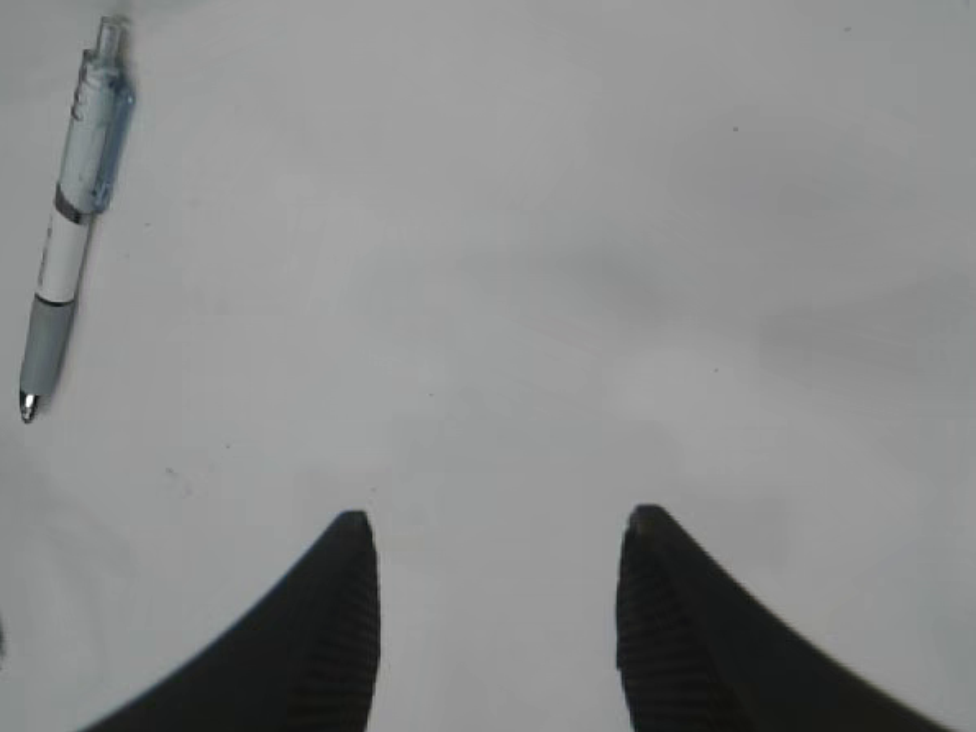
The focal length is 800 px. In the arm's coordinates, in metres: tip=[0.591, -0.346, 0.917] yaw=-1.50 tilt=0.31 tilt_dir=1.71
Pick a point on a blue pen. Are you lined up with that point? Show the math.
Blue pen: pixel (72, 214)
Where the gripper would land: (615, 273)
Offset right in the image ≈ -0.174 m
Offset up in the image ≈ 0.004 m
Image right, in the arm's axes = (cos(yaw), sin(yaw)) = (cos(-1.50), sin(-1.50)) = (0.071, -0.997)
Image up, in the arm's axes = (-sin(yaw), cos(yaw)) = (0.997, 0.071)
Move = offset right × image right + offset up × image up = -0.174 × (0.071, -0.997) + 0.004 × (0.997, 0.071) = (-0.008, 0.174) m
Goal = tip + move = (0.591, -0.346) + (-0.008, 0.174) = (0.583, -0.172) m
Length of the move = √((-0.008)² + 0.174²) = 0.174 m
Lined up (within 0.02 m)? 0.174 ≥ 0.02, so no
